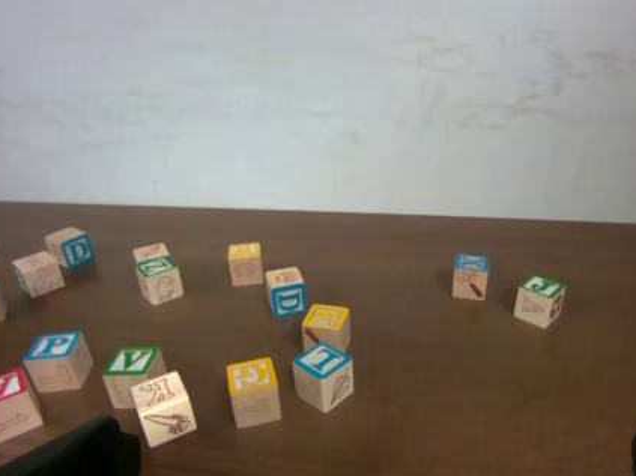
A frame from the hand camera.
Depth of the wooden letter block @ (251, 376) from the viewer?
32.8 centimetres.
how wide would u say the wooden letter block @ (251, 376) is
3.1 centimetres.
